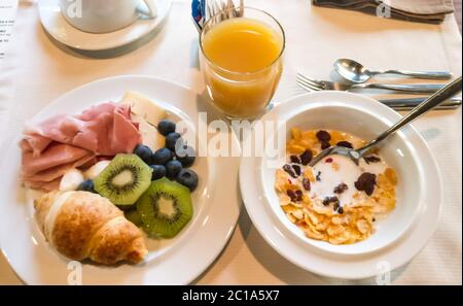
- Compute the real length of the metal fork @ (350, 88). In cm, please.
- 16.0 centimetres
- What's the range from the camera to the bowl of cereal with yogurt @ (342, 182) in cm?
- 61.6 centimetres
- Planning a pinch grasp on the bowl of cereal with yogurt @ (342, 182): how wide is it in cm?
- 17.5 centimetres
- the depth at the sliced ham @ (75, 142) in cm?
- 63.1 centimetres
